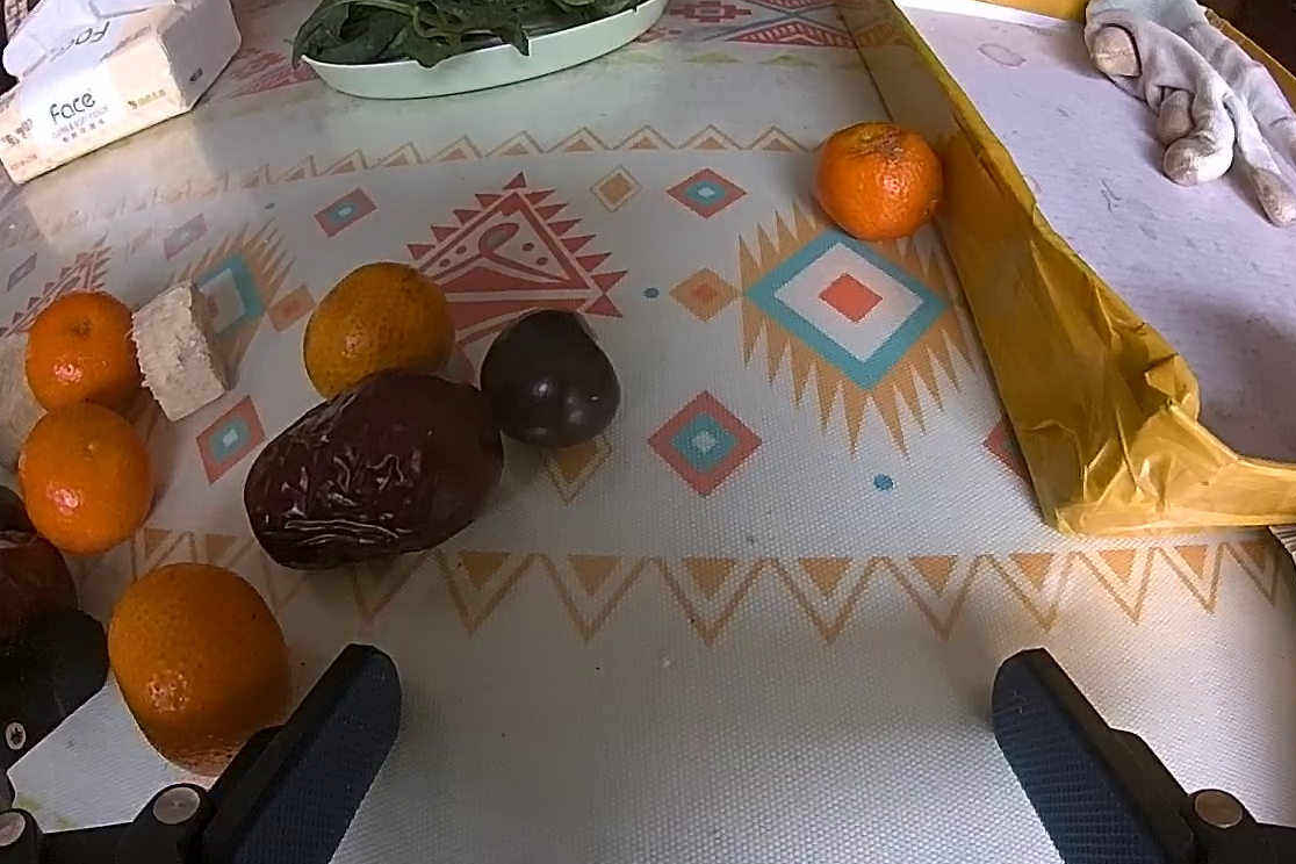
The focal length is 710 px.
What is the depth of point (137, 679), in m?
0.081
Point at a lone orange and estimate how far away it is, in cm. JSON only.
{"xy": [878, 181], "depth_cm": 16.1}
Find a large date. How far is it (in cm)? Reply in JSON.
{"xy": [375, 465], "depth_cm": 10.7}
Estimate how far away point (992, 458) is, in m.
0.141
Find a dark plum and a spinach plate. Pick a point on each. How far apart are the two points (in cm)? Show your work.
Dark plum: pixel (548, 376), depth ≈ 12.8 cm
Spinach plate: pixel (498, 52), depth ≈ 22.2 cm
Difference in the image plane ≈ 13.7 cm
Depth difference = 22.2 - 12.8 = 9.4 cm
Total distance = √(difference in the image plane² + depth difference²) = √(13.7² + 9.4²) = 16.6 cm
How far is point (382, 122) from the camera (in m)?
0.233
